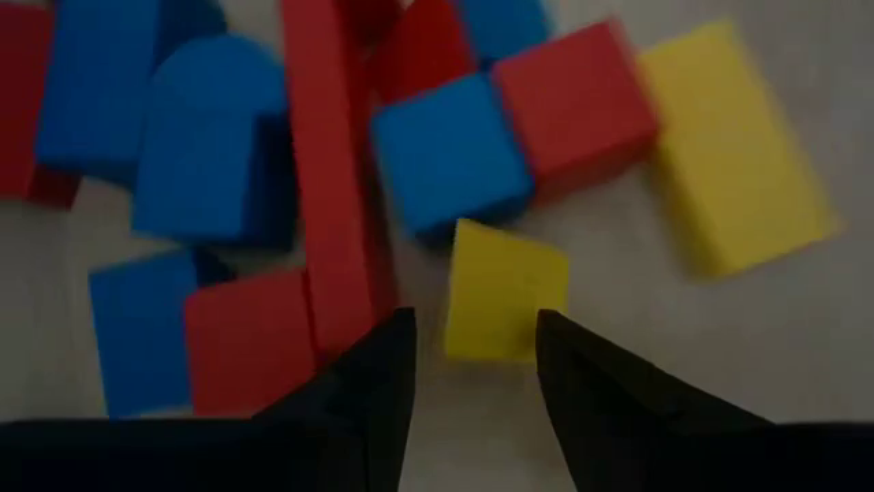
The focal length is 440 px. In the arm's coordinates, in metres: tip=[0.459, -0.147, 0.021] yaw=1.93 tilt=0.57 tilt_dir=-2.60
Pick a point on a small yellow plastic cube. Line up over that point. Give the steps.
Small yellow plastic cube: pixel (504, 290)
Spot straight below the gripper: (481, 326)
Offset right in the picture ≈ 0.005 m
Offset up in the picture ≈ 0.009 m
Picture right, in the arm's axes = (cos(yaw), sin(yaw)) = (cos(1.93), sin(1.93)) = (-0.352, 0.936)
Picture up, in the arm's axes = (-sin(yaw), cos(yaw)) = (-0.936, -0.352)
Move = offset right × picture right + offset up × picture up = 0.005 × (-0.352, 0.936) + 0.009 × (-0.936, -0.352) = (-0.010, 0.002) m
New position = tip + move = (0.459, -0.147) + (-0.010, 0.002) = (0.449, -0.145) m
Length of the move = √((-0.010)² + 0.002²) = 0.010 m
Lined up already (within 0.02 m)? 0.010 < 0.02, so yes
